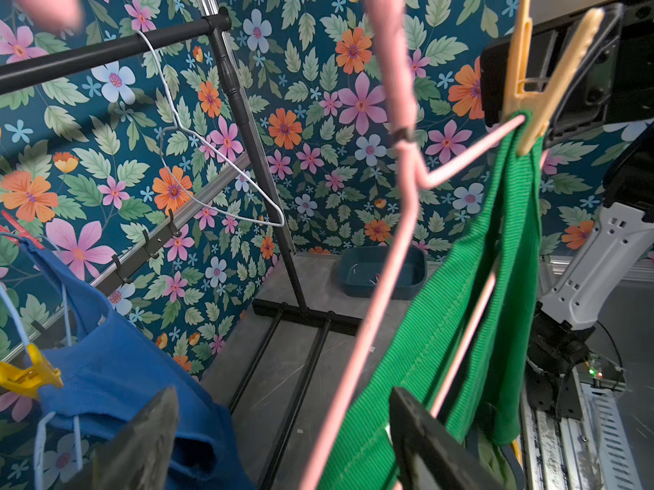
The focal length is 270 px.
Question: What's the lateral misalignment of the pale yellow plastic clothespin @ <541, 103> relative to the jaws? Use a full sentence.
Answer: With respect to the gripper tips, the lateral displacement of the pale yellow plastic clothespin @ <541, 103> is 13.8 centimetres to the right.

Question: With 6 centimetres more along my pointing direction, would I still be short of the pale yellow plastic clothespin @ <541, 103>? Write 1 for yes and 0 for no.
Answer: 1

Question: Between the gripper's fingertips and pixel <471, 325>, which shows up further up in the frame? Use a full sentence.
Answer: In the frame, pixel <471, 325> appears further up.

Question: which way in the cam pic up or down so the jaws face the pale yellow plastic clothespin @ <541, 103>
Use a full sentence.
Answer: In my own camera frame, to point at the pale yellow plastic clothespin @ <541, 103> I have to go up.

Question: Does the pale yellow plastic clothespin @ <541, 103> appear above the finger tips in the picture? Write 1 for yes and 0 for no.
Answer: 1.

